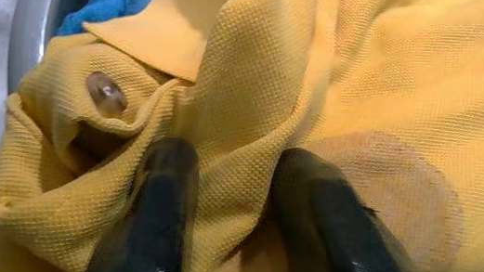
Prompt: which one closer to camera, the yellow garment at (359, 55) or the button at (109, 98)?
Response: the button

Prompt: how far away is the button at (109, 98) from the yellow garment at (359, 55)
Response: around 7.9 cm

